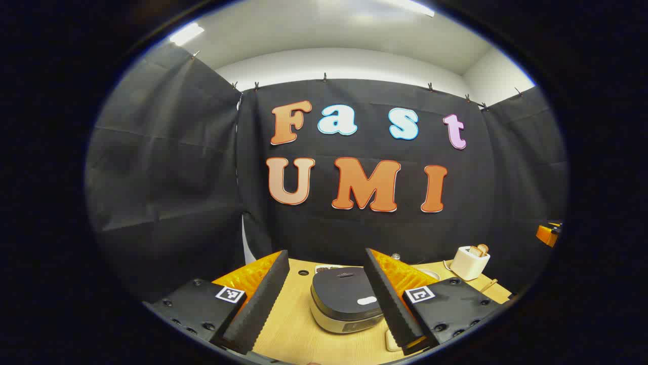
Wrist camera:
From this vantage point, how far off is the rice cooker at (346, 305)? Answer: 10 in.
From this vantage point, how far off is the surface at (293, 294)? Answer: 20 in.
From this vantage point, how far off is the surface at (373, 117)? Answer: 32 in.
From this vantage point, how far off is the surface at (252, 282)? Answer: 3 in.
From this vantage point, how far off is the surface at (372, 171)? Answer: 33 in.
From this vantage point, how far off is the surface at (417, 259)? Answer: 30 in.
